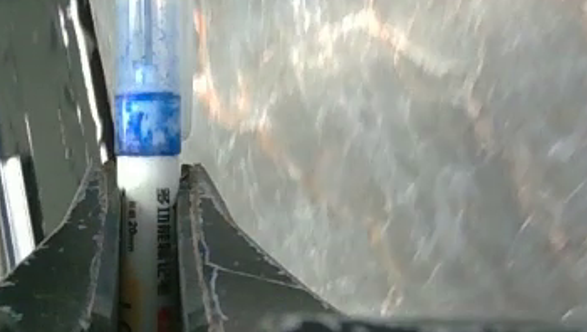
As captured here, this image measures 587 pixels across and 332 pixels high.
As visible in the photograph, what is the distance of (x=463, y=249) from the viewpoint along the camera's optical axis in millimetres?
229

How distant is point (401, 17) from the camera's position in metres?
0.24

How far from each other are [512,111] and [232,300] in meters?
0.16

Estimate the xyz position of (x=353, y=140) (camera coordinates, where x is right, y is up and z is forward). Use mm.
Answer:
(18, 9, 243)

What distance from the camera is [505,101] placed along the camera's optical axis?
8.81 inches

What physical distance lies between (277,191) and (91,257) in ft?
0.53

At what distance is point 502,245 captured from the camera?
22.5cm

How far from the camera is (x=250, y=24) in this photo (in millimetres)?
258

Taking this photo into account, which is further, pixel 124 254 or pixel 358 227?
pixel 358 227

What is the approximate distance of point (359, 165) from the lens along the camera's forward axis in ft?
0.79

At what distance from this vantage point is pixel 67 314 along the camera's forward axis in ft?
0.24

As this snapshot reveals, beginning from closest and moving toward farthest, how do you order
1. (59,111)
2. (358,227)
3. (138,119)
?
(138,119)
(358,227)
(59,111)

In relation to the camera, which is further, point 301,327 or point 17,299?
point 17,299

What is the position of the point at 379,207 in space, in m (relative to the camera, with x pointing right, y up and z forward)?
(0.026, -0.012, 0.239)

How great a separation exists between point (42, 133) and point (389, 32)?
153 millimetres

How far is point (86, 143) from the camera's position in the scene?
289 millimetres

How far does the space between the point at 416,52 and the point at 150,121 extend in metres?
0.13

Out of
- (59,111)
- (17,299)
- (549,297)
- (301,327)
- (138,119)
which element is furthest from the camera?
(59,111)

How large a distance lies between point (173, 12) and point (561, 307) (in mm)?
145

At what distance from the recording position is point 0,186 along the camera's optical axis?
1.008ft

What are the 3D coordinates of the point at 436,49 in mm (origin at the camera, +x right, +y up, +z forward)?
(43, 36, 231)

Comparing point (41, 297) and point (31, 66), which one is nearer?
point (41, 297)

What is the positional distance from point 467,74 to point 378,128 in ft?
0.10
